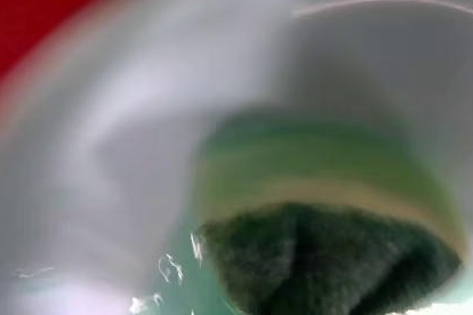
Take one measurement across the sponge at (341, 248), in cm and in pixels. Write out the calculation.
Real size ≈ 7.4 cm
Endpoints: (212, 261), (463, 236)
Size in pixels = √((463 − 212)² + (261 − 236)²) = 252 px
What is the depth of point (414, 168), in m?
0.100
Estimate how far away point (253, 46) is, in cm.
7.8
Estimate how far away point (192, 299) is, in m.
0.103
